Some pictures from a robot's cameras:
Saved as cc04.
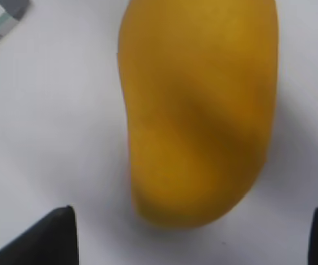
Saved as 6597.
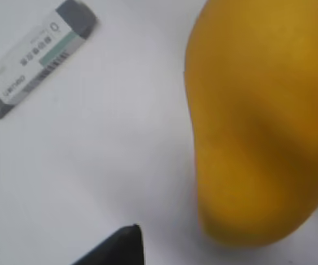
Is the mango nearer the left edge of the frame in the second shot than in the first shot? no
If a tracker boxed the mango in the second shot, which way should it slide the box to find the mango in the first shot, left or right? left
